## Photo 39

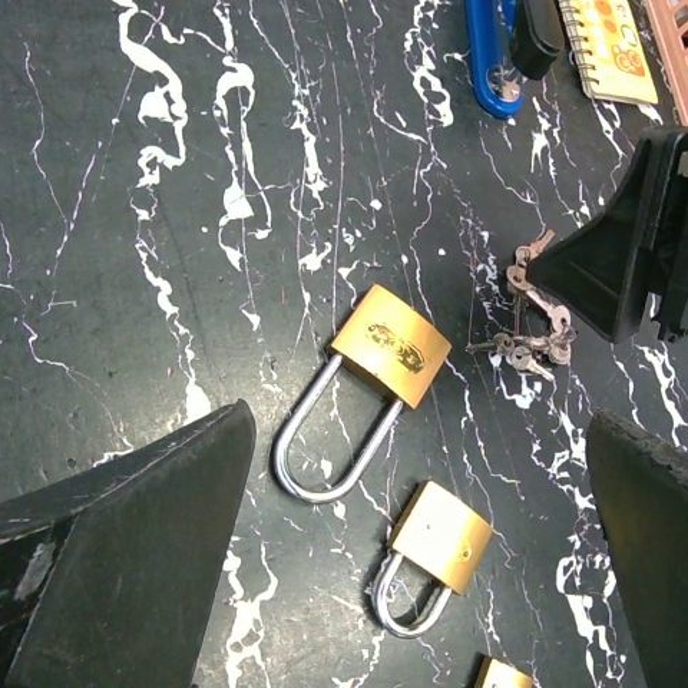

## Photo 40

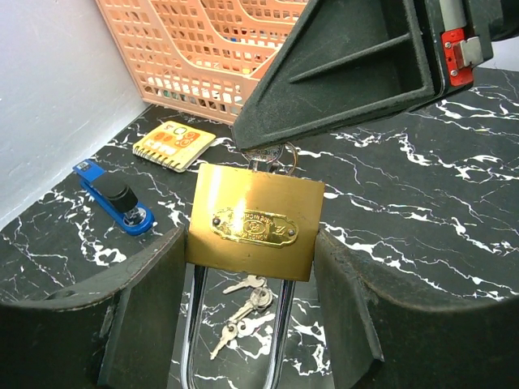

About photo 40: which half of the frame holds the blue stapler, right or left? left
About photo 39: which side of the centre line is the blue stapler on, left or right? right
